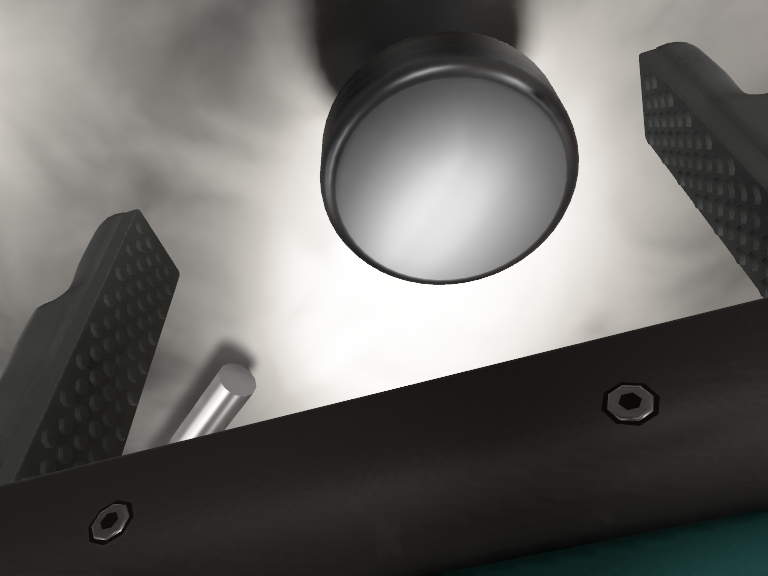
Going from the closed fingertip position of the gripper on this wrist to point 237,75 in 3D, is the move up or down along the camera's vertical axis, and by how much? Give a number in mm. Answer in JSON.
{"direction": "up", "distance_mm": 36}

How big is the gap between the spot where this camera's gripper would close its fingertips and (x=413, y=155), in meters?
0.01

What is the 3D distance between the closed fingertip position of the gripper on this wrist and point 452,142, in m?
0.02

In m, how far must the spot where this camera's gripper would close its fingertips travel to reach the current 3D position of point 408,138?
0.01

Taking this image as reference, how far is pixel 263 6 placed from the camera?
18.6 centimetres

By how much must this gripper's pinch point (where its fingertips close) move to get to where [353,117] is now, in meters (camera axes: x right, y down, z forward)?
(-0.008, -0.013, 0.004)

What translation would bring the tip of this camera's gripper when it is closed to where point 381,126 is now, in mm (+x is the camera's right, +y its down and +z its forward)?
(-1, -11, 5)

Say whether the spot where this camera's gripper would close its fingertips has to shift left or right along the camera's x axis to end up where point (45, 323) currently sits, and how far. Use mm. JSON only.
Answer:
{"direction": "left", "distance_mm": 63}

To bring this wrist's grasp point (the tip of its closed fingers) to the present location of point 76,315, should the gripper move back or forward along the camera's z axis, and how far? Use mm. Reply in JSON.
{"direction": "back", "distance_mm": 25}

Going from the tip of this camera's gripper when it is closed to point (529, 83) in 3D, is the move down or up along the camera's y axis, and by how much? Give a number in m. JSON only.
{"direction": "up", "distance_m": 0.020}

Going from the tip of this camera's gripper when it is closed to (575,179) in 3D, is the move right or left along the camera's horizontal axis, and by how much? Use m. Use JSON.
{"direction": "right", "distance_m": 0.046}

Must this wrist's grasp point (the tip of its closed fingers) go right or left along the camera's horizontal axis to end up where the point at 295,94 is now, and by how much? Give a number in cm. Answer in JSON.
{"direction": "left", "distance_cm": 2.7}

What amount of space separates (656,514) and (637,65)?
0.587ft

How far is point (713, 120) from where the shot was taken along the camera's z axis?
0.11 metres

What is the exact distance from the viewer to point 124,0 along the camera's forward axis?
0.602ft

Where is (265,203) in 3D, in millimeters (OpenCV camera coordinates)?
(-39, -28, 225)

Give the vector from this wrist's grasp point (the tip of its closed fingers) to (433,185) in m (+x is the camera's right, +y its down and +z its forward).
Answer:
(0.011, 0.000, 0.015)

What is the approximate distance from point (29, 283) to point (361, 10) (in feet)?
0.50

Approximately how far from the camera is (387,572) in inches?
2.15

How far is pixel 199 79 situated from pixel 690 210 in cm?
16.6
